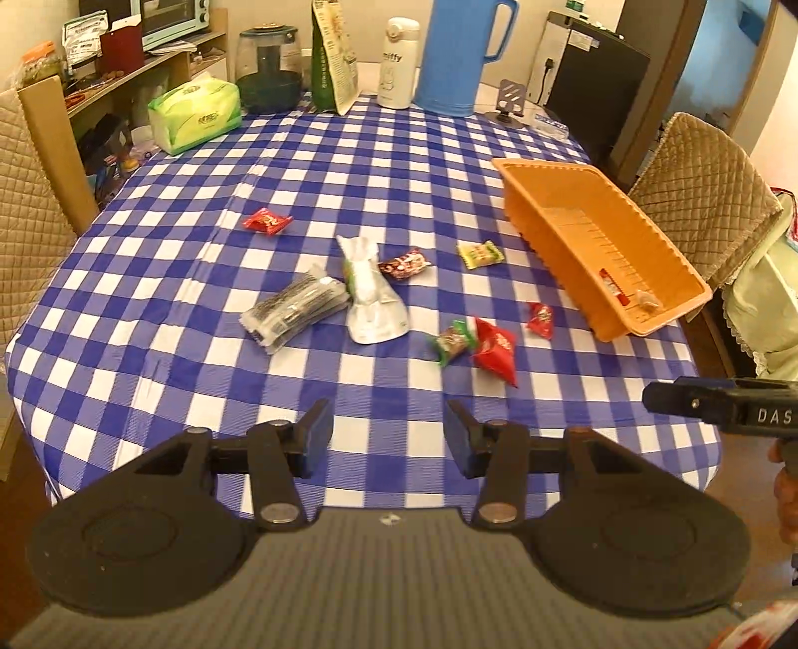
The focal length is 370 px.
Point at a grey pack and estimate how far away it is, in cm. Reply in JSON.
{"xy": [297, 309], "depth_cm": 29.9}
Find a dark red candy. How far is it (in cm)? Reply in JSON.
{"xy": [404, 265], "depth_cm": 35.5}
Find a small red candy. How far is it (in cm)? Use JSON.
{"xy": [540, 320], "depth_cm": 33.7}
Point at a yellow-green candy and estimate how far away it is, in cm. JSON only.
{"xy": [479, 254], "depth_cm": 38.7}
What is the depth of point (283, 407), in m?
0.27
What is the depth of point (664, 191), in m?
0.80
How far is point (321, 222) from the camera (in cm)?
40.3
